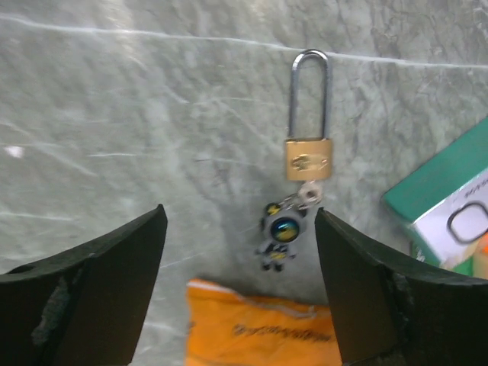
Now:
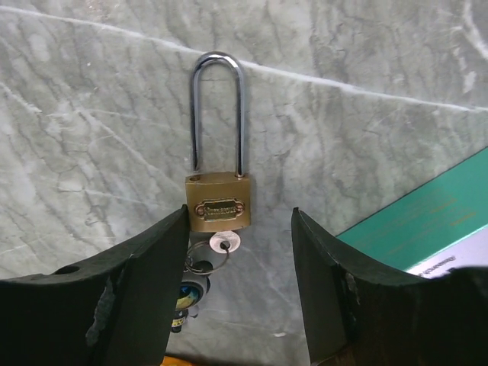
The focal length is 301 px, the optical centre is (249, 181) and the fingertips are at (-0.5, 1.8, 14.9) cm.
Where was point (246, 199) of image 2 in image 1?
[329, 155]
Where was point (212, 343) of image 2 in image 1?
[306, 285]
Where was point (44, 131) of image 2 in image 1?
[188, 116]
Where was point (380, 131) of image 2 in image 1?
[428, 92]
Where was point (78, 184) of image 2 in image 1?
[209, 154]
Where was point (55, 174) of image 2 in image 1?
[194, 147]
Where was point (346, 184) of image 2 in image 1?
[406, 136]
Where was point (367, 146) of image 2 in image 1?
[420, 104]
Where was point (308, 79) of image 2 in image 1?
[371, 59]
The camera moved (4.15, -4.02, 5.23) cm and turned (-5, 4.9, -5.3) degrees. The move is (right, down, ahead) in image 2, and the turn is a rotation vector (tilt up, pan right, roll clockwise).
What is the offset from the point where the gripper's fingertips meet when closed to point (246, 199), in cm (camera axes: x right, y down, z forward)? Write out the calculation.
In image 1: (329, 155)
Lens distortion: small
Corrected for the turn = (329, 155) rotated by (5, -4.9, 5.3) degrees = (306, 135)
Disparity in y = 135 − 199 = -64 px
Pixels from centre = 135 − 181 = -46 px
Depth = (focal length × move down − pixels from centre × move ahead) / disparity = (301 × (-4.02) − (-46) × 5.23) / (-64) = (-1210.02 − (-240.58)) / (-64) = -969.44 / (-64) = 15.1 cm
Right of the camera = (x − centre x) × depth / focal length = (246 − 249) × 15.1 / 301 = -0.2 cm
Down from the camera = (y − centre y) × depth / focal length = (199 − 181) × 15.1 / 301 = 0.9 cm
Offset = (right, down, depth) − fingertips = (-0.2, 0.9, 15.1) − (-0.5, 1.8, 14.9) = (0.3, -0.9, 0.2) cm
If I closed now, would that point be between the fingertips? maybe
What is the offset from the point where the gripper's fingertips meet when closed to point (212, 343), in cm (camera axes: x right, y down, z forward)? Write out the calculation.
In image 1: (306, 285)
Lens distortion: small
Corrected for the turn = (306, 285) rotated by (5, -4.9, 5.3) degrees = (270, 259)
Disparity in y = 259 − 343 = -84 px
Pixels from centre = 259 − 181 = 78 px
Depth = (focal length × move down − pixels from centre × move ahead) / disparity = (301 × (-4.02) − 78 × 5.23) / (-84) = (-1210.02 − 407.94) / (-84) = -1617.96 / (-84) = 19.3 cm
Right of the camera = (x − centre x) × depth / focal length = (212 − 249) × 19.3 / 301 = -2.4 cm
Down from the camera = (y − centre y) × depth / focal length = (343 − 181) × 19.3 / 301 = 10.4 cm
Offset = (right, down, depth) − fingertips = (-2.4, 10.4, 19.3) − (-0.5, 1.8, 14.9) = (-1.9, 8.6, 4.4) cm
If I closed now, would that point be between the fingertips? no
